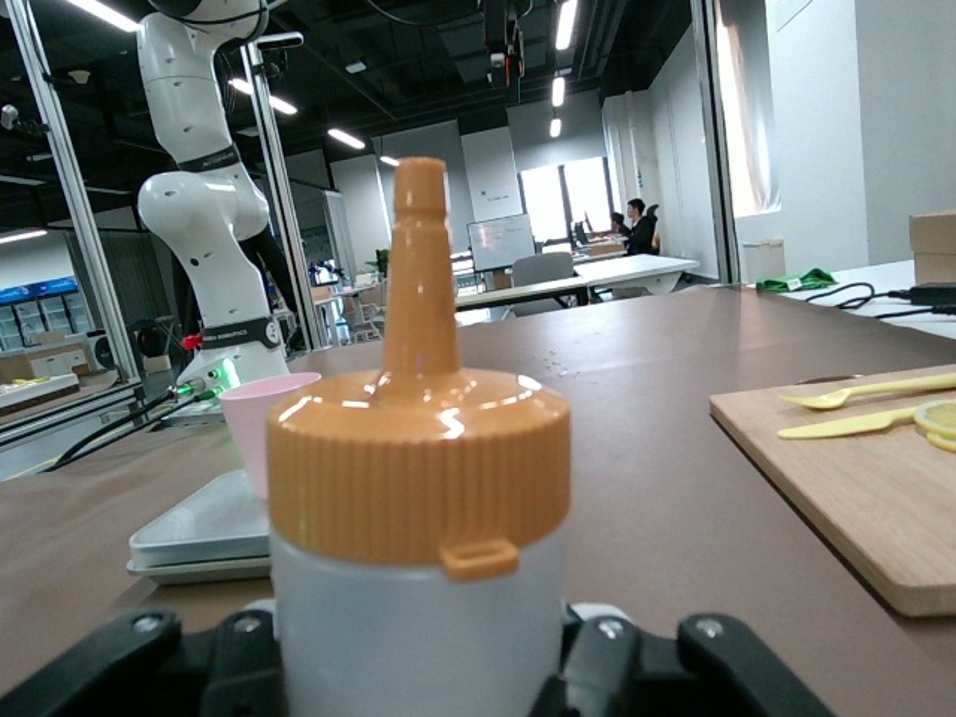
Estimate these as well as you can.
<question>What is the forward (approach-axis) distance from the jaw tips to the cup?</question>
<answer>roughly 0.239 metres</answer>
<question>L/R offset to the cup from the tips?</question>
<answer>left by 0.149 metres</answer>
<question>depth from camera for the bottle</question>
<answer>roughly 0.078 metres</answer>
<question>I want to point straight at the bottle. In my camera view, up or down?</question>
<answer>up</answer>
